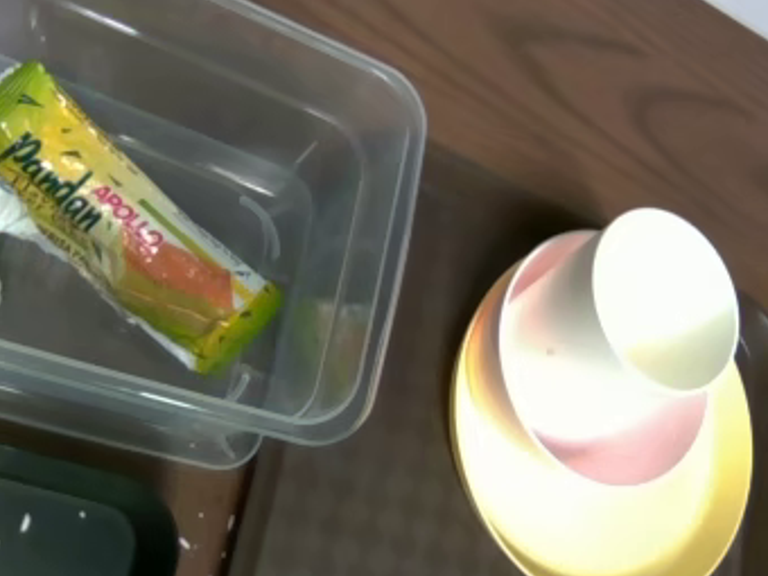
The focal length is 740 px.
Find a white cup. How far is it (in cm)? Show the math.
Pixel: (620, 310)
Edges: (501, 315), (733, 352)
Span in the image = sqrt((733 - 501)**2 + (352 - 315)**2) = 235 px
True span ~ 9.5 cm
Distance from the camera = focal length * true span / span in the image = 740 * 9.5 / 235 = 29.9 cm
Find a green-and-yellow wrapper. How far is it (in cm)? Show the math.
Pixel: (168, 274)
Edges: (73, 262), (149, 181)
Span in the image = sqrt((149 - 73)**2 + (262 - 181)**2) = 111 px
True span ~ 4.3 cm
Distance from the camera = focal length * true span / span in the image = 740 * 4.3 / 111 = 28.7 cm
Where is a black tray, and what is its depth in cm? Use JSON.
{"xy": [93, 556], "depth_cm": 28.8}
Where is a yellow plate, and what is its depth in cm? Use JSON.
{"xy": [620, 547], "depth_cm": 37.4}
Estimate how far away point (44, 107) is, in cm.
26.6
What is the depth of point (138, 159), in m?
0.316
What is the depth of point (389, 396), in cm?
34.6
